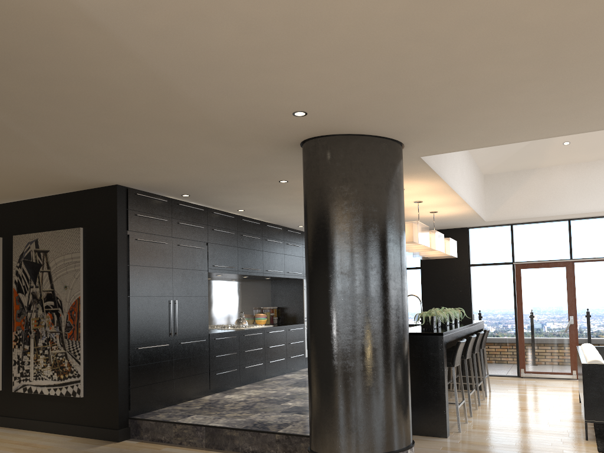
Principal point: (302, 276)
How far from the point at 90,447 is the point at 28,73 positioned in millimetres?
3764

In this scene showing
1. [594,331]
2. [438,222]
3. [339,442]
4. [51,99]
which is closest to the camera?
[51,99]

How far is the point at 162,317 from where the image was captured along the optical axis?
6118 millimetres

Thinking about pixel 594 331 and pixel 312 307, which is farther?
pixel 594 331

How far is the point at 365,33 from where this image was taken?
2589 millimetres

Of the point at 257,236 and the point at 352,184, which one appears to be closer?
the point at 352,184

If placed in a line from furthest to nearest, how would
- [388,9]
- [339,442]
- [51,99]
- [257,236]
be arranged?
[257,236], [339,442], [51,99], [388,9]

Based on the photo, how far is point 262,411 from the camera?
18.9 ft

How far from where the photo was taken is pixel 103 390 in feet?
18.3

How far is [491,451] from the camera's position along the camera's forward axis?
4795mm

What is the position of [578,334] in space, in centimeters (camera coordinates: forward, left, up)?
(1046, -556, -116)

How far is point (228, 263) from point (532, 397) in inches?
184

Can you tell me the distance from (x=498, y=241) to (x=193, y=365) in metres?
6.01

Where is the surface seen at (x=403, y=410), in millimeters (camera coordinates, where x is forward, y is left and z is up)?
(4197, -820, -1079)

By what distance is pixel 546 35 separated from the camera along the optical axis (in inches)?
104

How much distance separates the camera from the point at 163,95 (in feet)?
10.8

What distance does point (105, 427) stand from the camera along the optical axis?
556cm

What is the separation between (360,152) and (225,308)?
488cm

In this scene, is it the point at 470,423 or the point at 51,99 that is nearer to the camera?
the point at 51,99

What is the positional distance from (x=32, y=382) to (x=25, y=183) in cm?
230

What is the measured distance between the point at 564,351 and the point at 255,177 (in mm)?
6461

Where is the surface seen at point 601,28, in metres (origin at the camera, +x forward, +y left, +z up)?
(2.59, -1.49, 1.23)

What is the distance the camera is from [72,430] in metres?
5.75
